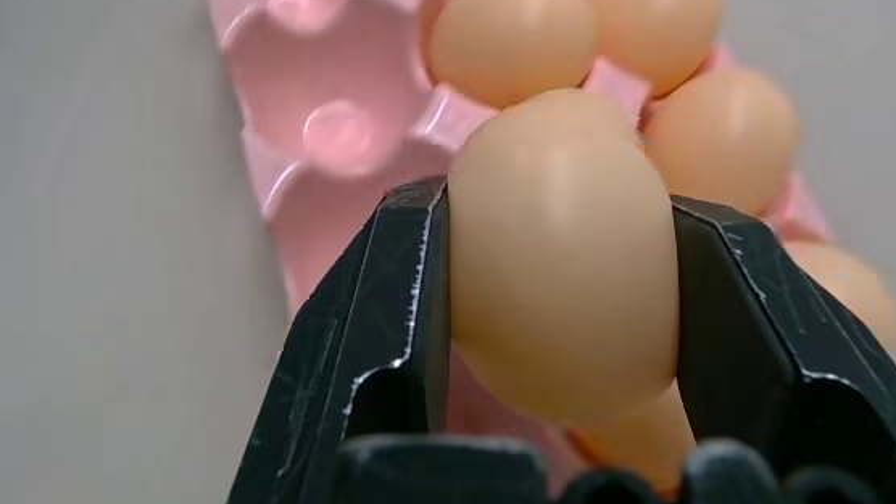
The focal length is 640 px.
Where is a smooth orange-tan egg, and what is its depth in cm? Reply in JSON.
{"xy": [564, 250], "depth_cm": 8.2}
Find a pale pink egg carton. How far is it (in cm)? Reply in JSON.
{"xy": [363, 115], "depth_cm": 17.4}
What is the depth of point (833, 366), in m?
0.062
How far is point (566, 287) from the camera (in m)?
0.081
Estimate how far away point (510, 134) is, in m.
0.093
